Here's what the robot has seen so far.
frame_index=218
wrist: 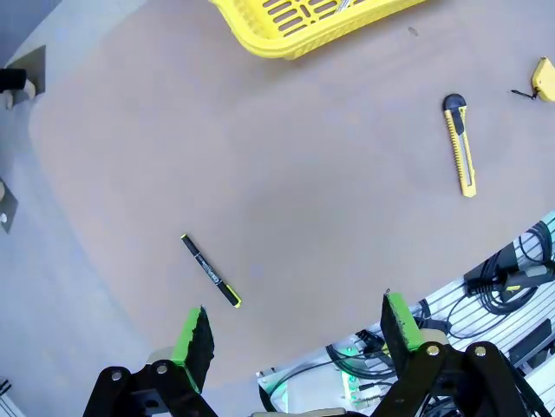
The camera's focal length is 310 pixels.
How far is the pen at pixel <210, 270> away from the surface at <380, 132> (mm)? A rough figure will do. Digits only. 303
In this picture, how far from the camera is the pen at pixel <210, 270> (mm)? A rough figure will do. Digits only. 441
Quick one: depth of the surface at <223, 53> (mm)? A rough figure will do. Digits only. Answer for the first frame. 376
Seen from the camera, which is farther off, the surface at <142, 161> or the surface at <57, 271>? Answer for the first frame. surface at <57, 271>
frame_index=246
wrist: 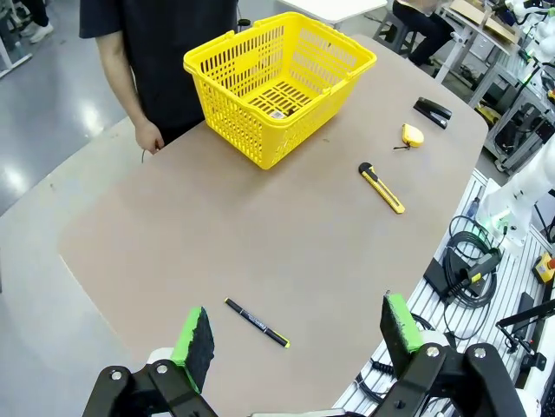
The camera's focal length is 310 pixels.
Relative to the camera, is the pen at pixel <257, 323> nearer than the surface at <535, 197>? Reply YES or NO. YES
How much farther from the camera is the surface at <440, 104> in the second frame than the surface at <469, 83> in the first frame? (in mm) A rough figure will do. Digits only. 453
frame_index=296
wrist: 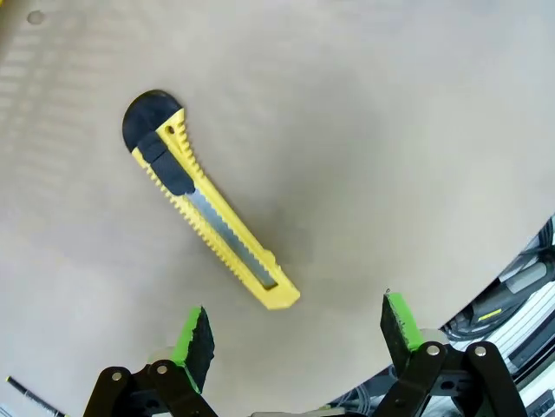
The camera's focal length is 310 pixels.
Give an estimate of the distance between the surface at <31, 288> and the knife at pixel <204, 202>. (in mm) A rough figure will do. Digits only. 183
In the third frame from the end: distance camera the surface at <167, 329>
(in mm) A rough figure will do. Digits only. 482
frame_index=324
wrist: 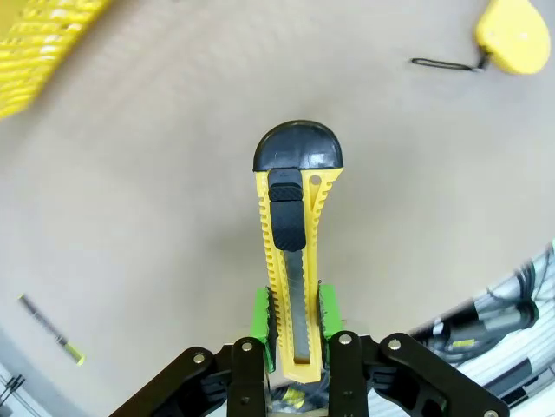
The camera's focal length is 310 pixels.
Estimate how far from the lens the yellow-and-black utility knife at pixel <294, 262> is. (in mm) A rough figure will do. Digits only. 127
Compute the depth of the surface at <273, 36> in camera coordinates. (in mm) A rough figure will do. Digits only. 190
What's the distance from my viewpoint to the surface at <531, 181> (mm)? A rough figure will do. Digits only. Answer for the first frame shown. 380
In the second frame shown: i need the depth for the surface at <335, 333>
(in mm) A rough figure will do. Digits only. 520
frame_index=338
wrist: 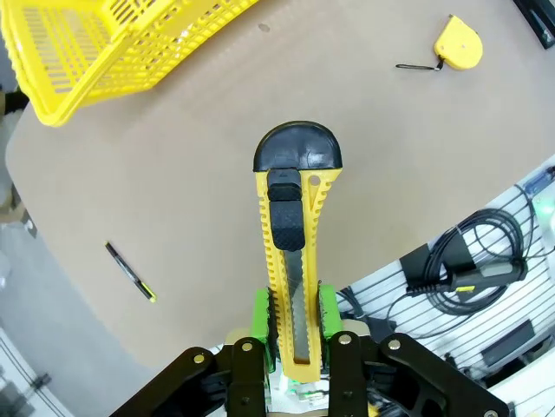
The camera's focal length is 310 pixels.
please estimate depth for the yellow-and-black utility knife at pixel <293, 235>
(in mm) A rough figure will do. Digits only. 120
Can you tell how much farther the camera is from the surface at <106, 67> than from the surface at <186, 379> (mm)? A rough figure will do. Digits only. 137
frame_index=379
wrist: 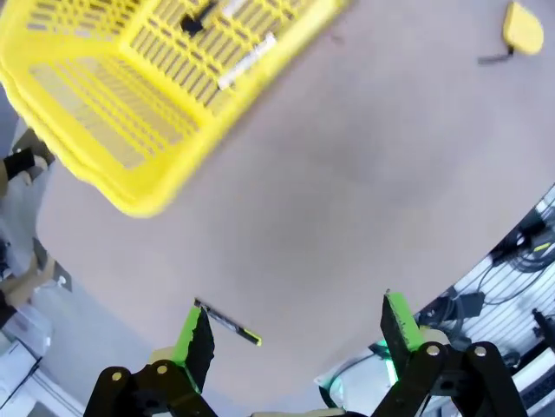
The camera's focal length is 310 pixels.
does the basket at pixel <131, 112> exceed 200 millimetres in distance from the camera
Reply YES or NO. YES
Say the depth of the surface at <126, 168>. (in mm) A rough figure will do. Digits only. 234
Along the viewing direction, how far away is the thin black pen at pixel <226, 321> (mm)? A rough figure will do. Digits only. 489
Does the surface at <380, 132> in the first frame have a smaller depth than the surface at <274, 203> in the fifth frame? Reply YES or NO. NO
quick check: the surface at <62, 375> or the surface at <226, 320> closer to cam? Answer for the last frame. surface at <226, 320>
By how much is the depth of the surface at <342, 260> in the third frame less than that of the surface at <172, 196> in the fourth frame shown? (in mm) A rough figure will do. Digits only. 61
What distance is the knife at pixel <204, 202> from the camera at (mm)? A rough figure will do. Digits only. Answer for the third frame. 164
